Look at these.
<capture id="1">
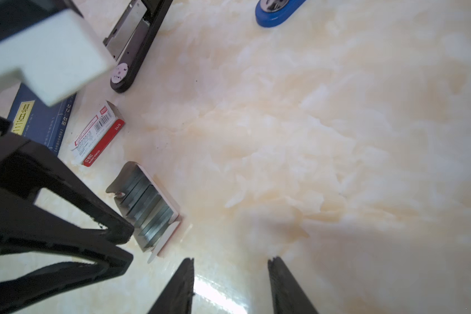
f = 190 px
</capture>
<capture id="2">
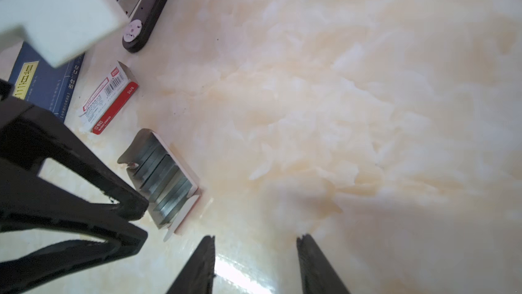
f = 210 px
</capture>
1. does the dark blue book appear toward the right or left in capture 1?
left
